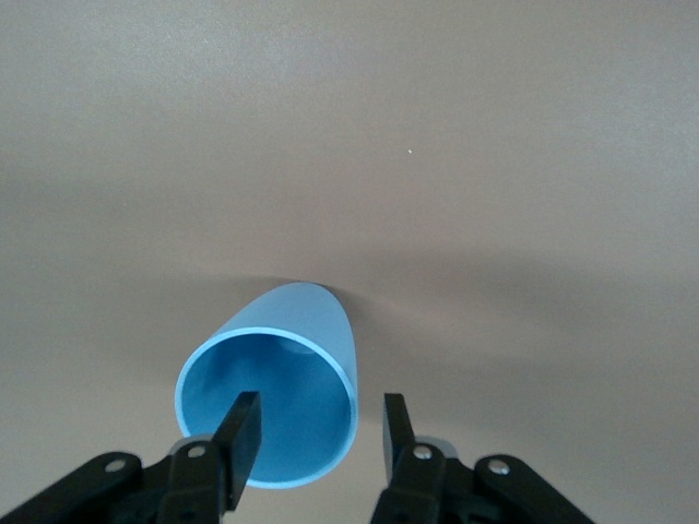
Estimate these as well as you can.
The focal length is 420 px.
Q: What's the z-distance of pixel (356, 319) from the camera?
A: 28.0 cm.
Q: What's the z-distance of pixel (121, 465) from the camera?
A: 10.8 cm.
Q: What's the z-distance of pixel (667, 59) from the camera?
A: 23.4 cm.
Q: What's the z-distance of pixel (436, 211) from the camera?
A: 26.0 cm.
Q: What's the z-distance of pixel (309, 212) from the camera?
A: 26.3 cm.
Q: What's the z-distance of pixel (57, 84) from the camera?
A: 24.9 cm.
